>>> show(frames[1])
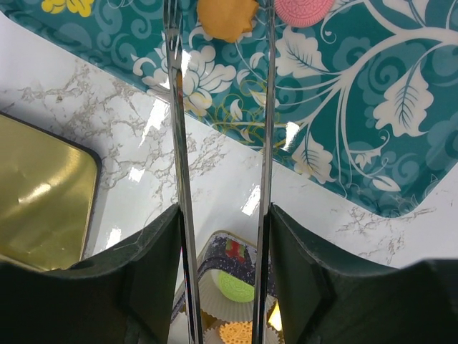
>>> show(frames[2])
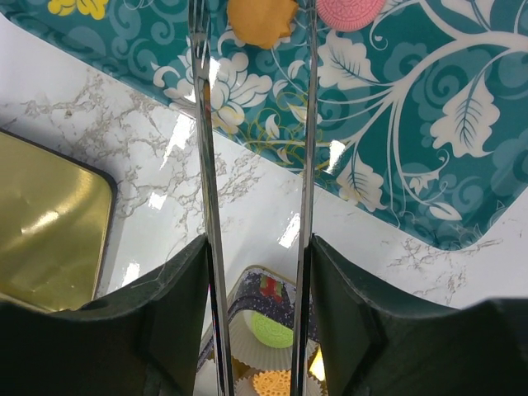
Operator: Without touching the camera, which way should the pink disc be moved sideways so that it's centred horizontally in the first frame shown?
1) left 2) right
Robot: 1
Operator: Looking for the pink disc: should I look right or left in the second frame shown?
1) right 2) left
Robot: 1
